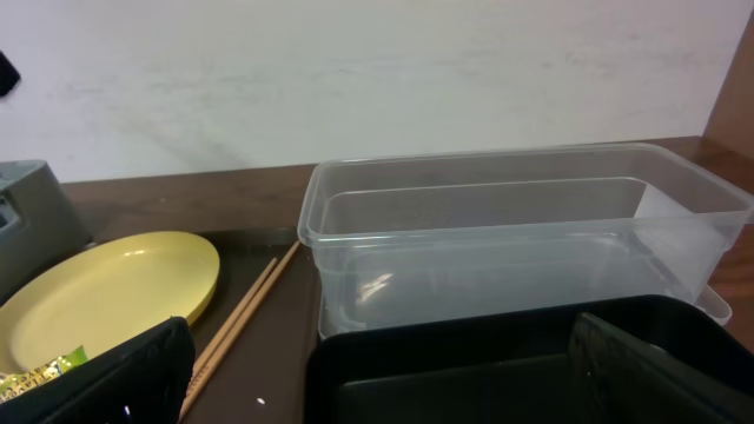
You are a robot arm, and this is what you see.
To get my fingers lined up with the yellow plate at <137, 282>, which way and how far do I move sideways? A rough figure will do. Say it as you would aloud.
Left two hundred forty-one millimetres.
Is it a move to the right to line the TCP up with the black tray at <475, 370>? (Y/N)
Y.
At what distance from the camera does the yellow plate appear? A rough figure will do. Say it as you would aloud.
Three hundred eighty-four millimetres.
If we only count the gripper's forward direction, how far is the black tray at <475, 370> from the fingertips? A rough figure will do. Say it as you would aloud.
One hundred twenty-four millimetres.
